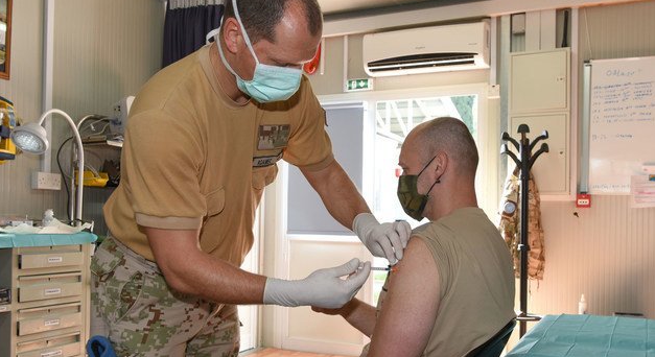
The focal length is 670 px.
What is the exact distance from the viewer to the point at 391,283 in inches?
57.3

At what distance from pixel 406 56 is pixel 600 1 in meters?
1.32

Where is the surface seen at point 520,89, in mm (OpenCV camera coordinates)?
(1308, -605, 4562)

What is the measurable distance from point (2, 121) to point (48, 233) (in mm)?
688

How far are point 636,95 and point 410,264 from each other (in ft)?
11.3

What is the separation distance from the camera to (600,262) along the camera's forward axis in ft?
14.5

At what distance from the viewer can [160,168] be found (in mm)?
1361

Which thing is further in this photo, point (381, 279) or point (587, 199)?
point (381, 279)

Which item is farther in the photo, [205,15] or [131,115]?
[205,15]

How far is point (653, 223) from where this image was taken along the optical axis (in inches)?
169

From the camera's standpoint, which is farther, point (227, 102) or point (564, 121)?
point (564, 121)

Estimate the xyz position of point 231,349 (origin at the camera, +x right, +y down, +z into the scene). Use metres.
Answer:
(-0.24, 0.43, 1.68)

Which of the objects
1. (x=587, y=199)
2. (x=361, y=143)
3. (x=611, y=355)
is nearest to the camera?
(x=611, y=355)

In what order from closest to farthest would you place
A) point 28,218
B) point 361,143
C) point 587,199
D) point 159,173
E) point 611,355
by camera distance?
1. point 159,173
2. point 611,355
3. point 28,218
4. point 587,199
5. point 361,143

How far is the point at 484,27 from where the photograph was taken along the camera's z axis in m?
4.65

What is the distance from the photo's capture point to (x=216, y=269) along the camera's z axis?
4.54 ft

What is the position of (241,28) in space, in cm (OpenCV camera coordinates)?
(-18, -32, 144)

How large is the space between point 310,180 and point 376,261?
3914 millimetres

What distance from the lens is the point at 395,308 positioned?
1.40 metres

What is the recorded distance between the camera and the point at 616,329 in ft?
6.81

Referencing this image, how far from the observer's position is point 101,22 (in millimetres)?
4224

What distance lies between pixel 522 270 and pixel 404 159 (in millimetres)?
2594

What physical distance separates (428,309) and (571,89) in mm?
3509
